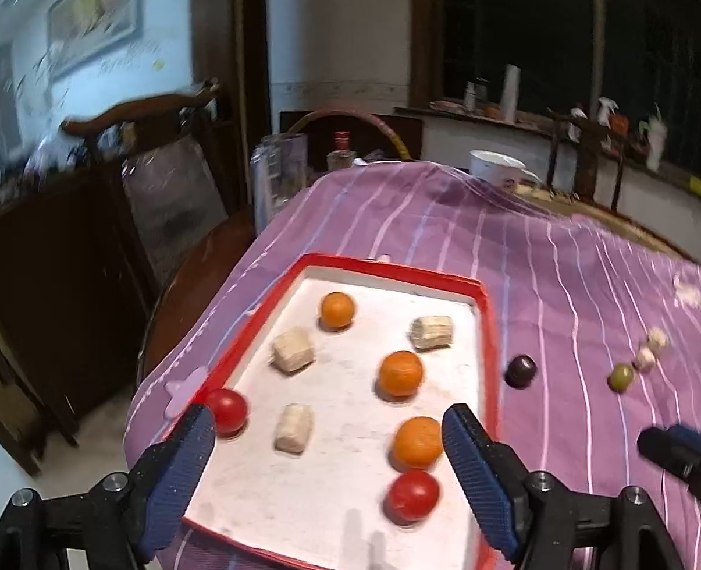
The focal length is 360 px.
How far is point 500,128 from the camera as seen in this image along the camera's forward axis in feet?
4.900

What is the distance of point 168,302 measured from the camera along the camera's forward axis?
1.372 feet

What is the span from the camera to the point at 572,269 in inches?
18.19

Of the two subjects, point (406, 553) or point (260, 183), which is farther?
point (260, 183)

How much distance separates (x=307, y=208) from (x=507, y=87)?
1.476m

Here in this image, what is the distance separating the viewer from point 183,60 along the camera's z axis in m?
1.260

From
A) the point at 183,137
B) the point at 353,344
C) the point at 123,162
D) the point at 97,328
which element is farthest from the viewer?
the point at 97,328

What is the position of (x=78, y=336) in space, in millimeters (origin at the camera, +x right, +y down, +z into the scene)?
(-899, 156, 928)

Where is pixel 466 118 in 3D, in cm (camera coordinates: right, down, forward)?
(55.7, -79.9, 151.7)

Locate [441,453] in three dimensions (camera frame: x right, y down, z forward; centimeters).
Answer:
(6.5, 11.6, 22.4)

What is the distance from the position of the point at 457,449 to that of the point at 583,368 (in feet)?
0.926

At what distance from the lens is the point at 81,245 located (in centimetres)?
86.6

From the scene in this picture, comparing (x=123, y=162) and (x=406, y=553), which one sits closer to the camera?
(x=406, y=553)

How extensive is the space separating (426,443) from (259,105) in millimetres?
1817

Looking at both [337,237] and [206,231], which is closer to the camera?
[337,237]

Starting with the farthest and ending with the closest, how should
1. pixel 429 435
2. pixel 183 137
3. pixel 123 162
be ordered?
pixel 183 137, pixel 123 162, pixel 429 435

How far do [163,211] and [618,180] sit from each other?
1768 mm

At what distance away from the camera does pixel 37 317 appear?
77.3 cm

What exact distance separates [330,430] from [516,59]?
184.2cm

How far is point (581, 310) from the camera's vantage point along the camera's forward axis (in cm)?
36.8

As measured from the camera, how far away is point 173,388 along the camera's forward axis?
0.288m

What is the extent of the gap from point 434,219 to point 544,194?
56.6cm

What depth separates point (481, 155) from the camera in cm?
61.1
